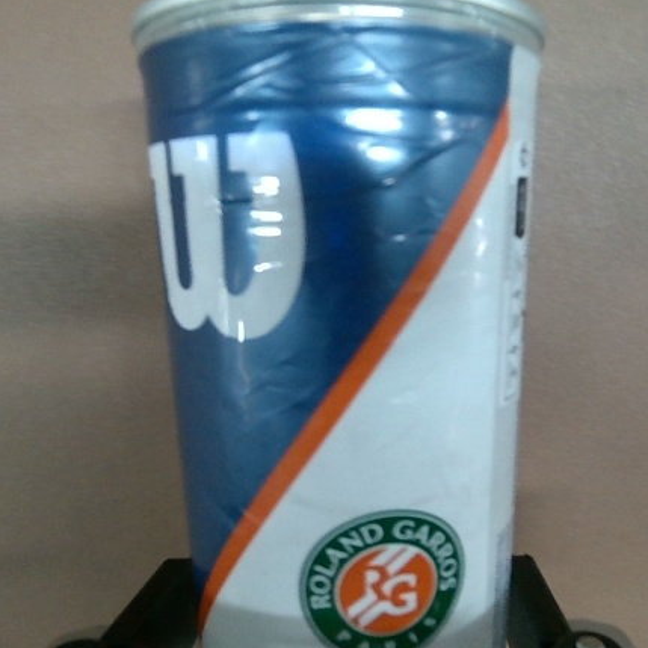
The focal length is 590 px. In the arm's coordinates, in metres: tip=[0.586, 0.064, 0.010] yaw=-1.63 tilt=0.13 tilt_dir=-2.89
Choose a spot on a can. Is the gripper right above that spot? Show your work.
Can: pixel (343, 139)
Spot straight below the gripper: (351, 546)
Offset right in the picture ≈ 0.003 m
Offset up in the picture ≈ 0.108 m
Picture right, in the arm's axes = (cos(yaw), sin(yaw)) = (cos(-1.63), sin(-1.63)) = (-0.059, -0.998)
Picture up, in the arm's axes = (-sin(yaw), cos(yaw)) = (0.998, -0.059)
Move = offset right × picture right + offset up × picture up = 0.003 × (-0.059, -0.998) + 0.108 × (0.998, -0.059) = (0.108, -0.009) m
Target = tip + move = (0.586, 0.064) + (0.108, -0.009) = (0.694, 0.055) m
Length of the move = √(0.108² + (-0.009)²) = 0.108 m
Lined up (within 0.02 m)? 0.108 ≥ 0.02, so no
